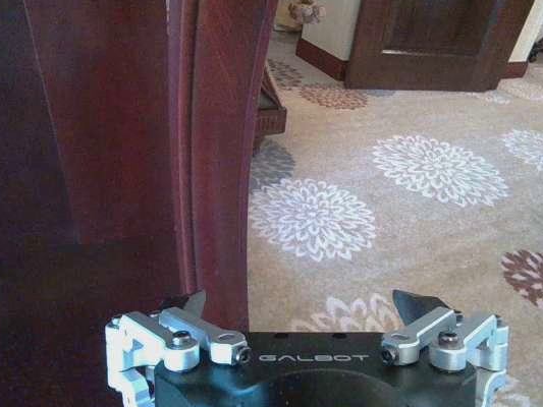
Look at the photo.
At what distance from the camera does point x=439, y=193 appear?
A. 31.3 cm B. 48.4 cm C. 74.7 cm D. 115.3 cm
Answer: D
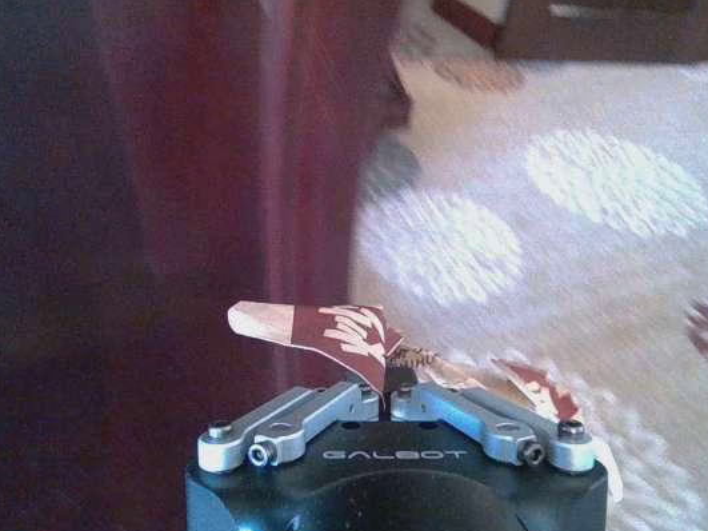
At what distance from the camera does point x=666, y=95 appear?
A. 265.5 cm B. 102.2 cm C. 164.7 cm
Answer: C
